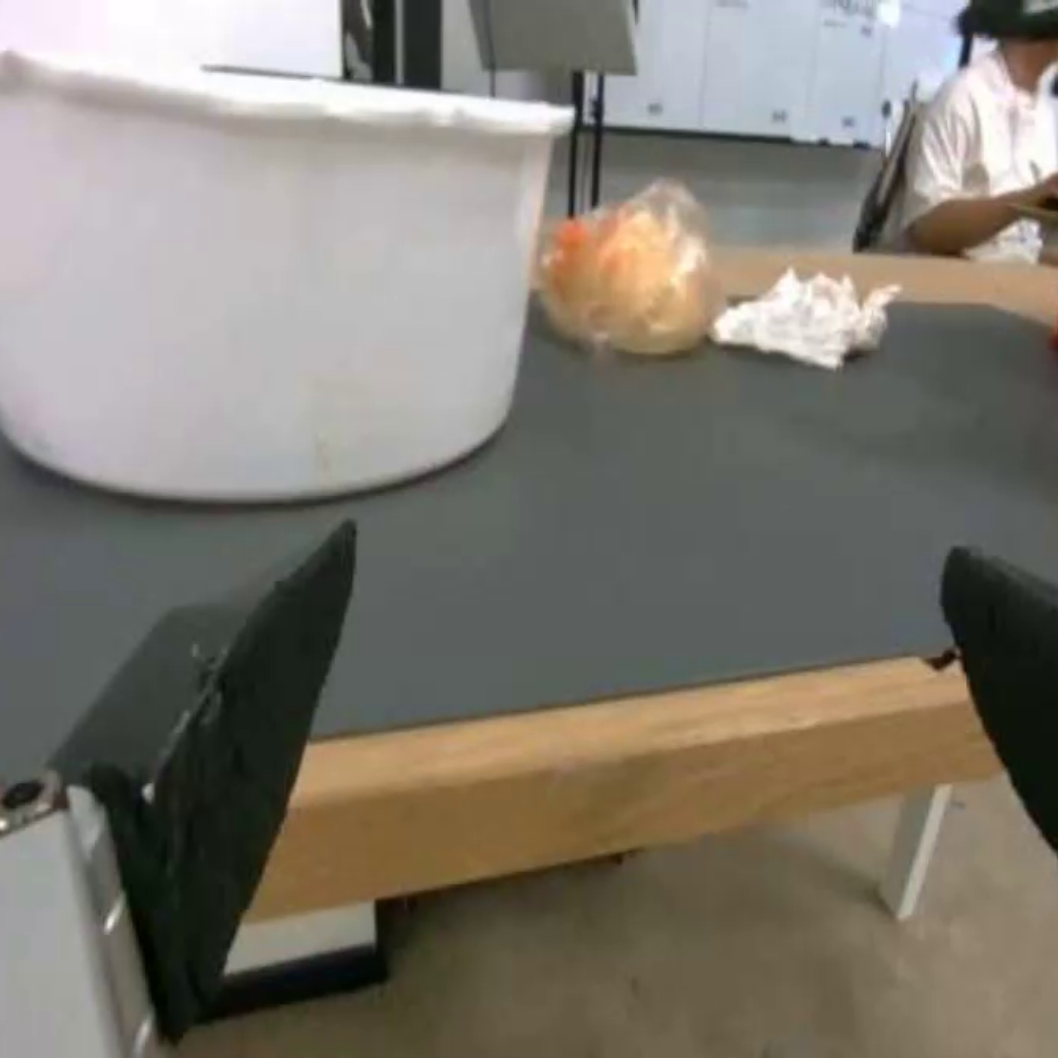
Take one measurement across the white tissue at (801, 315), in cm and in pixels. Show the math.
Real span ~ 8.6 cm
Edge pixels: (741, 304), (882, 331)
Span in the image = sqrt((882 - 741)**2 + (331 - 304)**2) = 144 px
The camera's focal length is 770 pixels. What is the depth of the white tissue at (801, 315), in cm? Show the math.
Distance = focal length * real span / span in the image = 770 * 8.6 / 144 = 46.0 cm
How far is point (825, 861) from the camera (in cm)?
130.8
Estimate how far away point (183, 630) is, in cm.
9.4
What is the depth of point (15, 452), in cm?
25.2
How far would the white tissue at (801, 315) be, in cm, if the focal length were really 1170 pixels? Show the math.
Distance = focal length * real span / span in the image = 1170 * 8.6 / 144 = 69.9 cm
